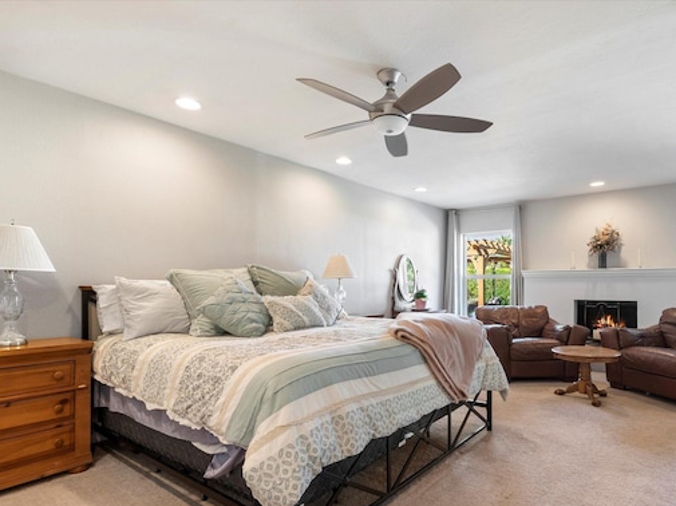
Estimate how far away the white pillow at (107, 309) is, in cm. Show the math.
Opposite edges: (104, 284), (112, 334)
Physical size ≈ 35.7 cm
Size in pixels = sqrt((112 - 104)^2 + (334 - 284)^2) = 51 px
Focal length ≈ 400 px
Depth = focal length * physical size / size in pixels = 400 * 35.7 / 51 = 280.0 cm
